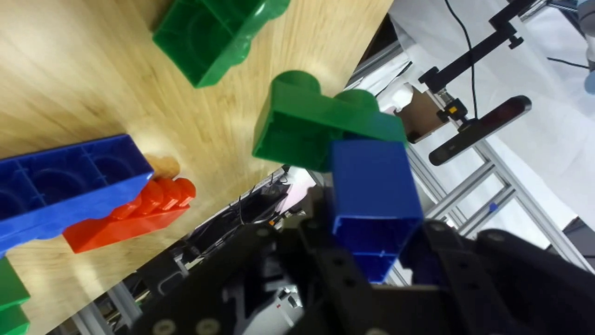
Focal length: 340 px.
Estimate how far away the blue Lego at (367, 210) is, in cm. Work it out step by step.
Real size: about 3.4 cm
Endpoints: (334, 211), (422, 210)
Size in pixels = sqrt((422 - 334)^2 + (211 - 210)^2) = 88 px
Distance from the camera = focal length * real size / size in pixels = 340 * 3.4 / 88 = 13.1 cm
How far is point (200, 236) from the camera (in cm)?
88.6
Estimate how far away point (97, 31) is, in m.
0.14
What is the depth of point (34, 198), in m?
0.17
